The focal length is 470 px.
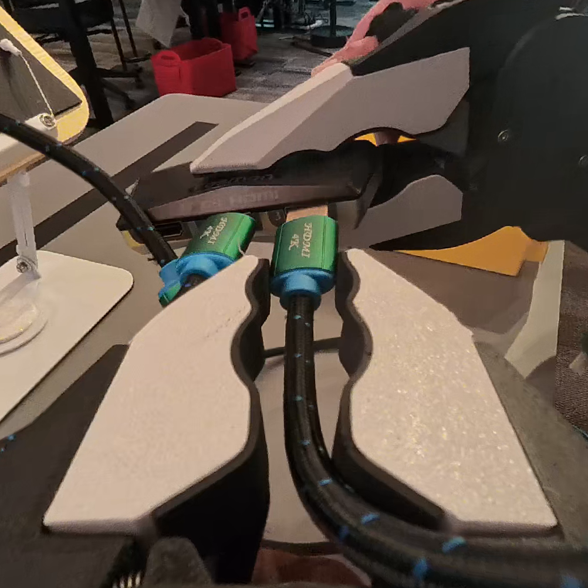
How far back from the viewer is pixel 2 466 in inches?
2.76

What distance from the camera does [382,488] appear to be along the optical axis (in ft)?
0.218

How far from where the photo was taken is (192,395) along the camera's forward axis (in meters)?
0.082

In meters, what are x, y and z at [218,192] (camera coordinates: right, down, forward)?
(-0.026, -0.035, 0.165)

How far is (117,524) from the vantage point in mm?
62

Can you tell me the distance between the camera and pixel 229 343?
93mm

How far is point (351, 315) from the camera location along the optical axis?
101mm

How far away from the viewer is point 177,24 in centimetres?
379.0

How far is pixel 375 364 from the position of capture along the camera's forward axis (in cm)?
8.8

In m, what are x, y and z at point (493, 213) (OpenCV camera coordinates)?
(0.084, -0.033, 0.198)

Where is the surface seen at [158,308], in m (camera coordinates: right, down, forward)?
(-0.137, 0.017, 0.484)

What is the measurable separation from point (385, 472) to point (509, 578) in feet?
0.072

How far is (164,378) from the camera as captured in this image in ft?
0.279
